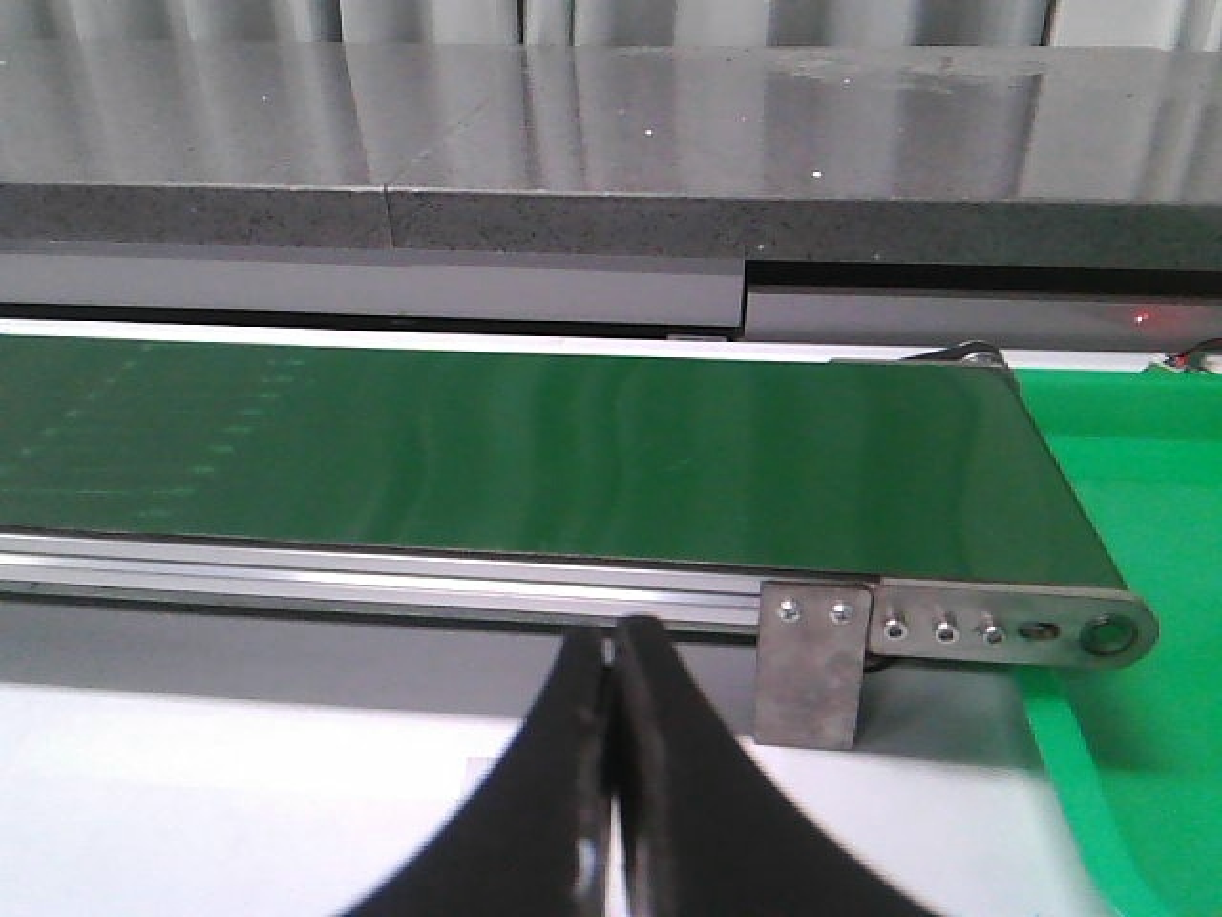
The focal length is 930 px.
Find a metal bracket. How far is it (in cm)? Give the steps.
Pixel: (812, 658)
Edge pixels: (756, 661), (861, 669)
Span in pixels = sqrt((861 - 756)^2 + (669 - 661)^2) = 105 px
Physical span: about 3.3 cm
Depth = focal length * physical span / span in pixels = 930 * 3.3 / 105 = 29.2 cm
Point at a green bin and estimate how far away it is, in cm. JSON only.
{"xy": [1129, 763], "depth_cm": 30.4}
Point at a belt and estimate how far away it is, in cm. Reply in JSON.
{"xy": [480, 457], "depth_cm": 35.2}
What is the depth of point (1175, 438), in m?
0.477
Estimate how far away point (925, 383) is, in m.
0.396
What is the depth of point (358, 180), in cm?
59.4
